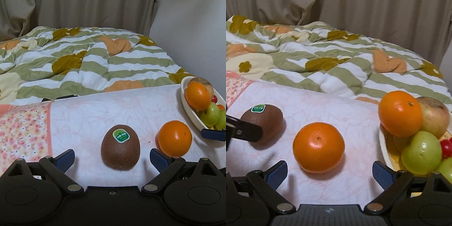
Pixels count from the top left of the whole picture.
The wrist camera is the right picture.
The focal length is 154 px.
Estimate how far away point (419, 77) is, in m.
0.68
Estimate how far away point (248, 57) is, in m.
0.64
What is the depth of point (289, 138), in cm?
20.9
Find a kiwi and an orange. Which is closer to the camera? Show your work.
Kiwi: at (263, 121), depth ≈ 18.1 cm
Orange: at (318, 147), depth ≈ 15.4 cm
Compare the depths: 15.4 < 18.1
Answer: orange
